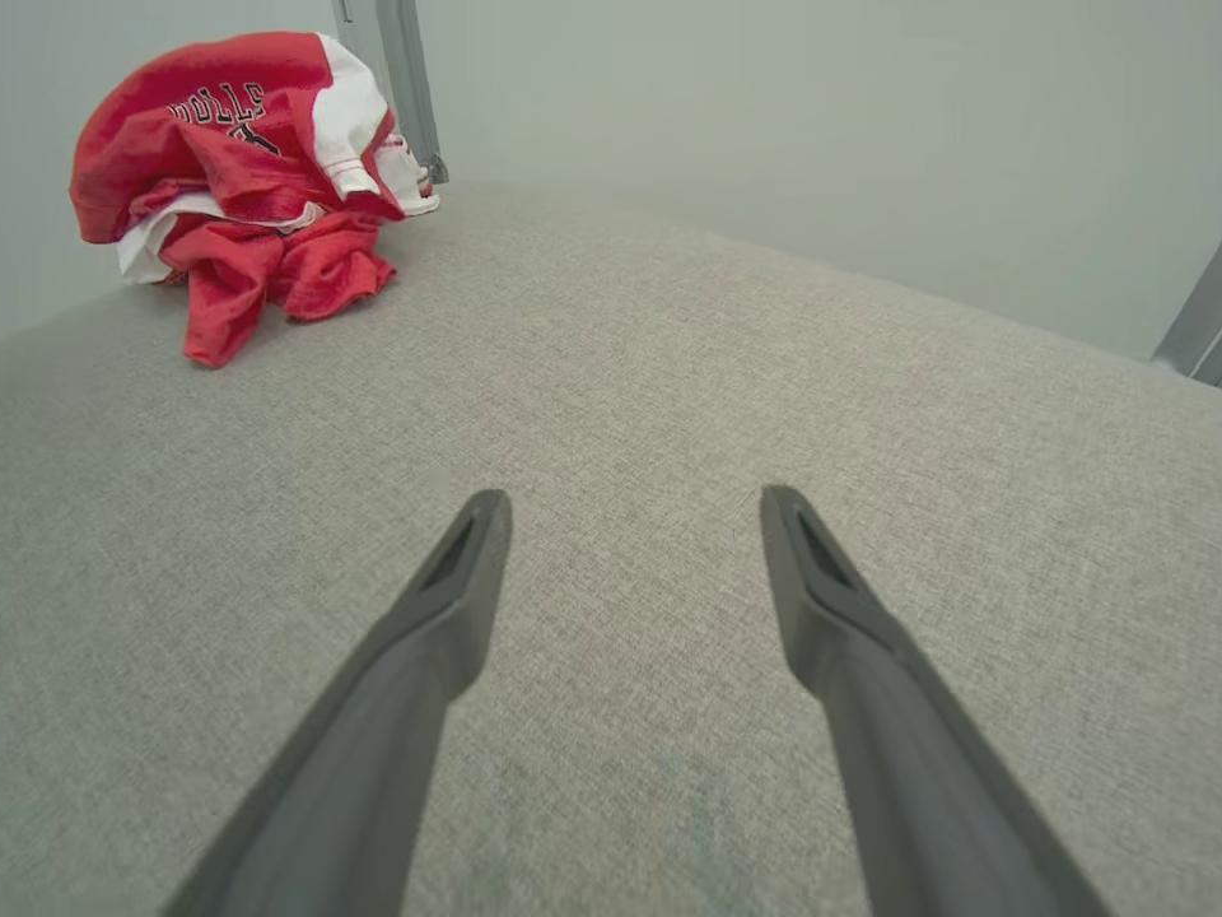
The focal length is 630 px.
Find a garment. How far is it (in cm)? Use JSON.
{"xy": [231, 153], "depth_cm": 30.9}
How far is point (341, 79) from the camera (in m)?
0.346
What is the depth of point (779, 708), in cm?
16.5
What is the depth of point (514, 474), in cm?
23.3
